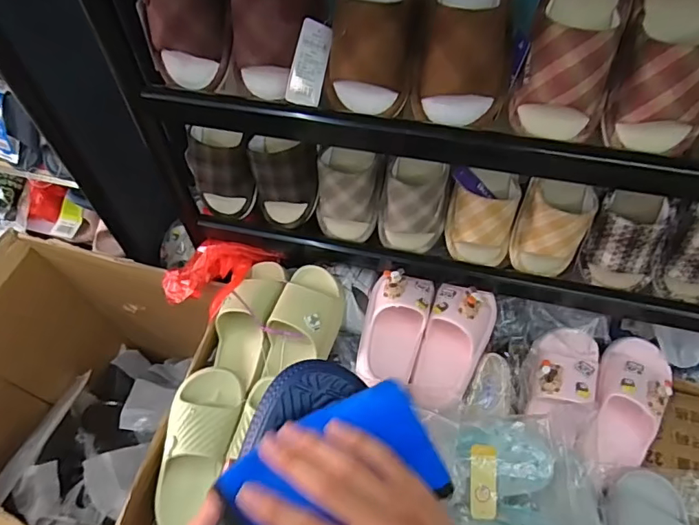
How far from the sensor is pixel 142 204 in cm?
102.1

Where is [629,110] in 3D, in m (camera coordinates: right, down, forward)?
(0.289, -0.157, 0.527)

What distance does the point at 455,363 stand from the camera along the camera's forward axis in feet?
2.459

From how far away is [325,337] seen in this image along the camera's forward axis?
2.474 ft

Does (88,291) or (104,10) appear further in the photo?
(88,291)

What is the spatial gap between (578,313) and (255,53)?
2.165 ft

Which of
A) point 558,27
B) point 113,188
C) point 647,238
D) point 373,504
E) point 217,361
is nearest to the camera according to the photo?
point 373,504

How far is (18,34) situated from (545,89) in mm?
695

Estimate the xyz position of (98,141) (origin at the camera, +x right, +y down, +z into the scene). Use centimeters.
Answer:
(-45.3, -21.7, 86.3)

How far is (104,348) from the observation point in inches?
50.70

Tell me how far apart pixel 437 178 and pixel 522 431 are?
0.364m

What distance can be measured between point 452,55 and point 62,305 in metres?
1.036

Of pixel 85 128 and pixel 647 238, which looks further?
pixel 85 128

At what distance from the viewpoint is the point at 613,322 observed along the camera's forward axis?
94.4cm

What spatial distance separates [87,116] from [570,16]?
0.743 metres

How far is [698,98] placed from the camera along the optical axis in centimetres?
50.1

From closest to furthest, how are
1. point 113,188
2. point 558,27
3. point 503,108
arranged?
1. point 558,27
2. point 503,108
3. point 113,188

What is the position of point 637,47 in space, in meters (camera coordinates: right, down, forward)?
(0.285, -0.214, 0.505)

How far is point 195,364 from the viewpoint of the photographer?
78.2cm

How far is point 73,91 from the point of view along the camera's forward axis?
782mm

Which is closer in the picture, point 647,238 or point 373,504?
point 373,504

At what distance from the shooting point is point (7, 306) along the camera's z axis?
3.180 feet

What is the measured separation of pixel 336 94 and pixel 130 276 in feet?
2.375
